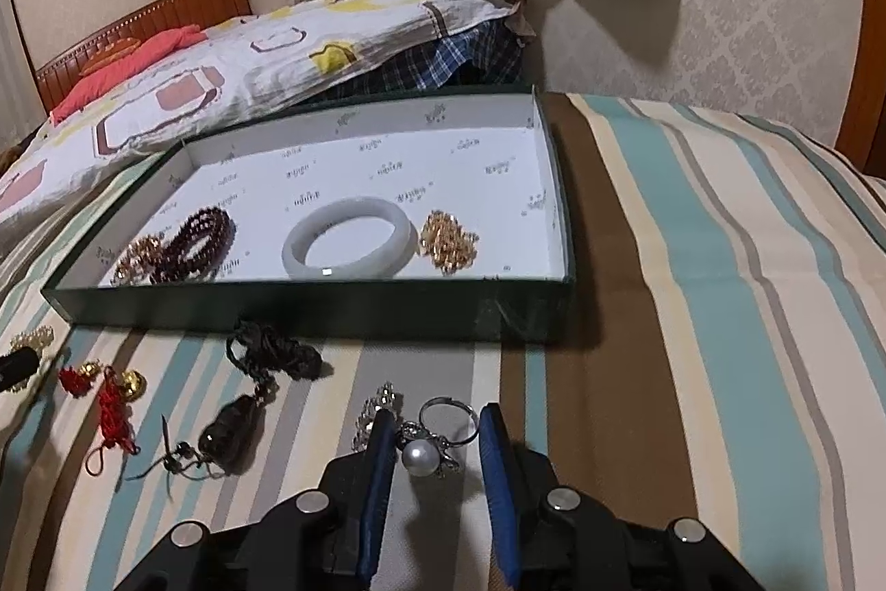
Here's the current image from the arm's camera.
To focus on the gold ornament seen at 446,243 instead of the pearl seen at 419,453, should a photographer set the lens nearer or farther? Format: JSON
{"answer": "farther"}

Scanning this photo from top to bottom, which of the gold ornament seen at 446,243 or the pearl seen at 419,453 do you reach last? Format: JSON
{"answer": "the pearl"}

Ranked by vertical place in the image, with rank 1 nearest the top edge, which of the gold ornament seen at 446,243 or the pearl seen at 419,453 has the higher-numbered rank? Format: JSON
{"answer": "the pearl"}

